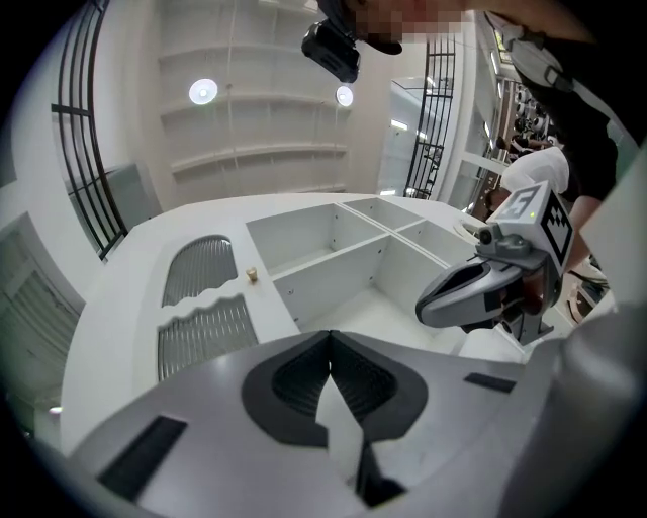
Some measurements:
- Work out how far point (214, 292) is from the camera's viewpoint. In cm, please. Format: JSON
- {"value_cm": 24.4}
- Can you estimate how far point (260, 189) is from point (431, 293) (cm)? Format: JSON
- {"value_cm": 457.9}
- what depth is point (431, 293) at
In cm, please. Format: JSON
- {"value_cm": 13.6}
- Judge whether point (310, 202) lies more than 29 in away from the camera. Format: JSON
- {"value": true}
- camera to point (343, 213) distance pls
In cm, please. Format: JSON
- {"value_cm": 63.8}
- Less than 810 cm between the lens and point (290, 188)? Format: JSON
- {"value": true}
